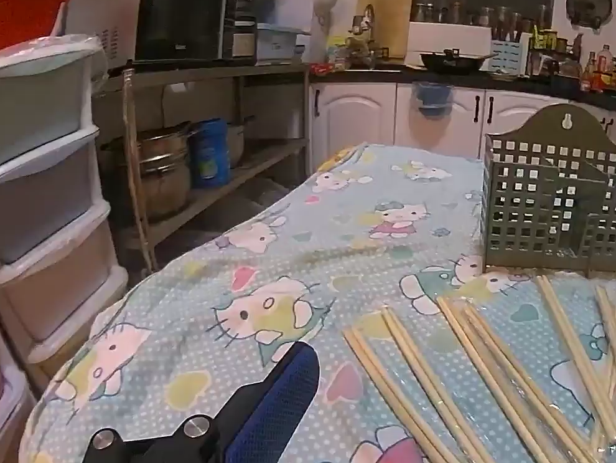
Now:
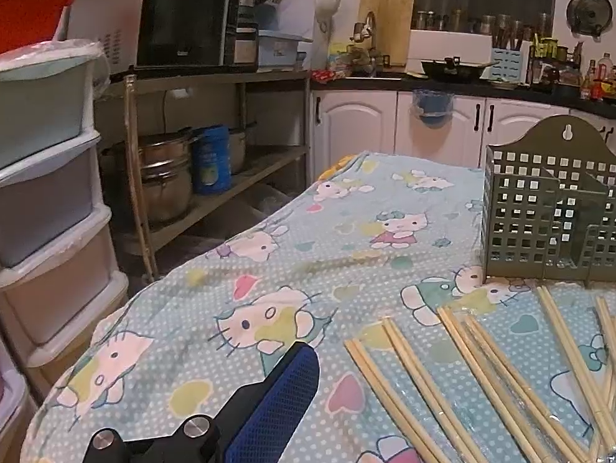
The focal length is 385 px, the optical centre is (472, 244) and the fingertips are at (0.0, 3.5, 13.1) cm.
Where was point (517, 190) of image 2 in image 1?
[516, 179]
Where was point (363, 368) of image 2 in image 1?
[362, 357]
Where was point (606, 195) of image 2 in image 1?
[606, 184]
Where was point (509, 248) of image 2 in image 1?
[508, 237]
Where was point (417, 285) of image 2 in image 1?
[416, 274]
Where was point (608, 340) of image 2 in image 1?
[609, 329]
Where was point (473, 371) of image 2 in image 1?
[472, 360]
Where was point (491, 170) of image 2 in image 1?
[491, 159]
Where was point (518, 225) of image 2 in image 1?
[517, 214]
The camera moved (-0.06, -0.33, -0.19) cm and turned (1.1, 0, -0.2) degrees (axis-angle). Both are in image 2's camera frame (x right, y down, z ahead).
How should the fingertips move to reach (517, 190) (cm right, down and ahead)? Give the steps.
In image 1: (516, 179)
Lens distortion: small
With the camera's turn undone = (516, 179) rotated by (-1.1, 0, 0.2) degrees = (516, 187)
Parallax in y = 187 − 190 = -3 px, too small to triangulate
Estimated depth ≈ 34.5 cm
Right of the camera = (x − centre x) × depth ÷ focal length = (517 − 472) × 34.5 ÷ 385 = 4.0 cm
Down from the camera = (y − centre y) × depth ÷ focal length = (190 − 244) × 34.5 ÷ 385 = -4.8 cm
Offset = (right, down, depth) − fingertips = (4.0, -4.8, 34.5) − (0.0, 3.5, 13.1) = (4.0, -8.3, 21.4) cm
Between the fingers? no
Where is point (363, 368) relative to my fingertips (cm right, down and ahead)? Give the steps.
In image 1: (362, 357)
Lens distortion: small
With the camera's turn undone = (362, 357) rotated by (-1.1, 0, 0.2) degrees = (361, 365)
Parallax in y = 365 − 368 = -3 px, too small to triangulate
Estimated depth ≈ 24.1 cm
Right of the camera ≈ -7.3 cm
Down from the camera ≈ 8.3 cm
Offset = (right, down, depth) − fingertips = (-7.3, 8.3, 24.1) − (0.0, 3.5, 13.1) = (-7.3, 4.8, 11.0) cm
Between the fingers? no
